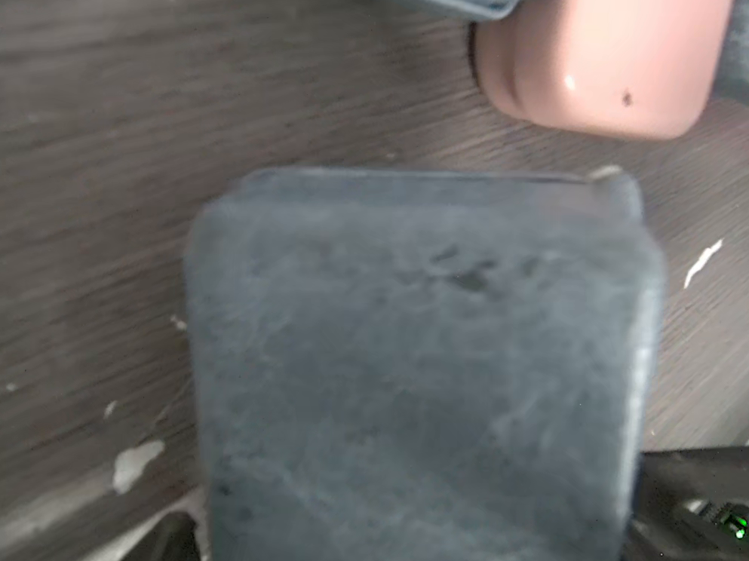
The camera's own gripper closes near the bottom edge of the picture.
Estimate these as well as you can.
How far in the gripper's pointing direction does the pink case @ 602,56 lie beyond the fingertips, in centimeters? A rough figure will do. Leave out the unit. 5
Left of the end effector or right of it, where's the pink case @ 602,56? right
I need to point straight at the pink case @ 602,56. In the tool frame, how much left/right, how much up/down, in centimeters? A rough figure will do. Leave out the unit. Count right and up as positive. [5, 7]
